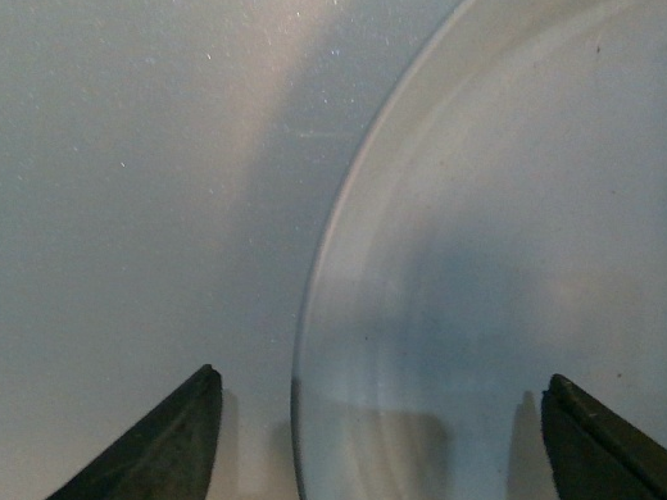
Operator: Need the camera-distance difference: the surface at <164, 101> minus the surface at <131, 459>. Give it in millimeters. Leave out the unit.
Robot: 38
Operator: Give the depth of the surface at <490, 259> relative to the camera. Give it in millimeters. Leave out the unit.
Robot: 107
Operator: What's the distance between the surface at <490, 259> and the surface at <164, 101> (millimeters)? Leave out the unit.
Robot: 76
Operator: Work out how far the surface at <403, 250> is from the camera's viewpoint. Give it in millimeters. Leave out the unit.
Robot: 107
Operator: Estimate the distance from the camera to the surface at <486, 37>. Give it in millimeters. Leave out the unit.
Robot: 99
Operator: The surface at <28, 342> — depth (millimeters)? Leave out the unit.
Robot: 112
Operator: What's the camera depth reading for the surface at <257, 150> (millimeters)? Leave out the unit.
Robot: 109
